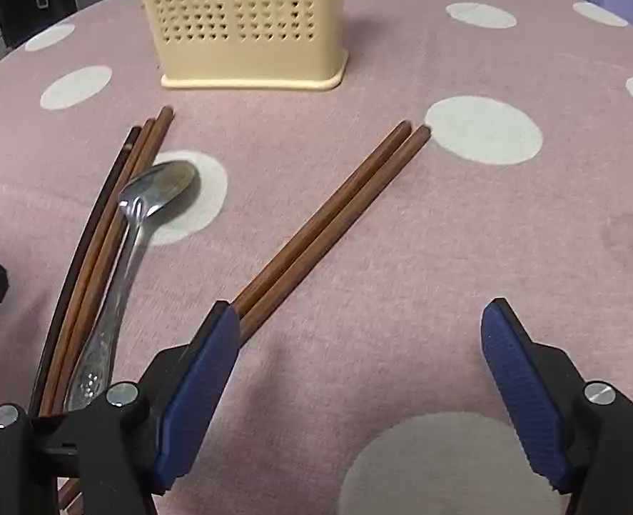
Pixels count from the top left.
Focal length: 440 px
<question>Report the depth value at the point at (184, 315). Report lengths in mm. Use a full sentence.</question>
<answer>Looking through the camera, the point at (184, 315) is about 172 millimeters away.</answer>
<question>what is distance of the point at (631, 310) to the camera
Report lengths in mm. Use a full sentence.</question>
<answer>The distance between the lens and the point at (631, 310) is 151 millimeters.</answer>
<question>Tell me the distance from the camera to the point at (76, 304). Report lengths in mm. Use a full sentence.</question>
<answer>Seen from the camera, the point at (76, 304) lies at a depth of 170 millimeters.</answer>
